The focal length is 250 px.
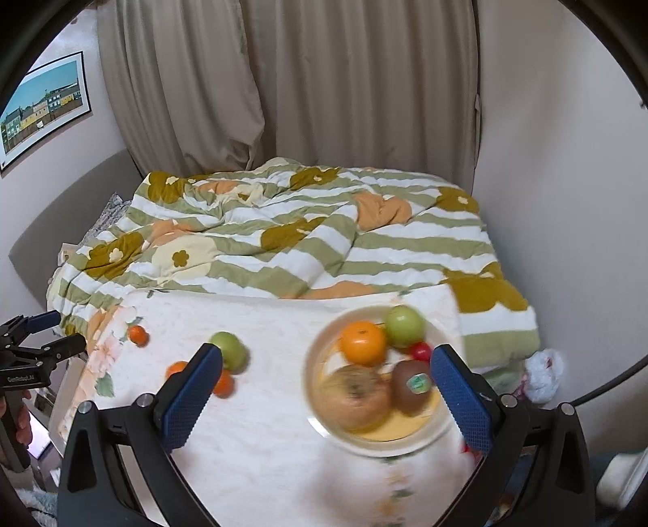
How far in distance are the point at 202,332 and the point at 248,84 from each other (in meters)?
1.152

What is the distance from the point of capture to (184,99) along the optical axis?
3.052ft

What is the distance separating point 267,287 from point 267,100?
1.054 m

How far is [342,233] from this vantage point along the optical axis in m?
0.749

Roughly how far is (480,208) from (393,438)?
1176 mm

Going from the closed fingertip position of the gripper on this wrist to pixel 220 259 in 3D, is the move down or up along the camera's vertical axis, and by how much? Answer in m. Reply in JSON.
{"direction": "up", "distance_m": 0.094}

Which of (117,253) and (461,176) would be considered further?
(461,176)

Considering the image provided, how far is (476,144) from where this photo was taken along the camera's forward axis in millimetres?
925

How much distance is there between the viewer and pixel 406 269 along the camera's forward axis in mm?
621

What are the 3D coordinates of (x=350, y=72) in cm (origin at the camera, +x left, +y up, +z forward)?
(-12.8, 99.2, 89.4)

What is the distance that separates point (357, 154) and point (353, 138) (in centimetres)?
9.8

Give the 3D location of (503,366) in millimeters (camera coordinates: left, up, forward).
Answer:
(-392, -196, 414)

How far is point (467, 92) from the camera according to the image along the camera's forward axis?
79.5cm

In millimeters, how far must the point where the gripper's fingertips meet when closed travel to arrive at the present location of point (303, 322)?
237

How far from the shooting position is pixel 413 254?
70.9cm

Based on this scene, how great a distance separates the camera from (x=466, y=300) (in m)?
0.476

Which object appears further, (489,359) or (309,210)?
(309,210)

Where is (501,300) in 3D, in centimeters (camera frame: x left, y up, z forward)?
(-37.9, -4.9, 43.3)

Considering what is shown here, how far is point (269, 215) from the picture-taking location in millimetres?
907

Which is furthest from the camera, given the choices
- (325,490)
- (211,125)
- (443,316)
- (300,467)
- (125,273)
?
(211,125)

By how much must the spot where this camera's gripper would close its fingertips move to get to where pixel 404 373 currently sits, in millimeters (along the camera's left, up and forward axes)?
(-86, -68, 116)

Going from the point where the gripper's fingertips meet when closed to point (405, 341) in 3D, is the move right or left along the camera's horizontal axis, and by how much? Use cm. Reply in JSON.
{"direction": "right", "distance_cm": 9.7}

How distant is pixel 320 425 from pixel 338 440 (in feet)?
0.082

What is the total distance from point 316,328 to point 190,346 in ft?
0.673

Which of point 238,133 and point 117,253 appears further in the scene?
point 238,133

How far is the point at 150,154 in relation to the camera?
1.188 metres

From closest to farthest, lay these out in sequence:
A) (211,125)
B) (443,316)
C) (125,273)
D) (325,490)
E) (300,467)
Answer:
(325,490) < (300,467) < (443,316) < (125,273) < (211,125)
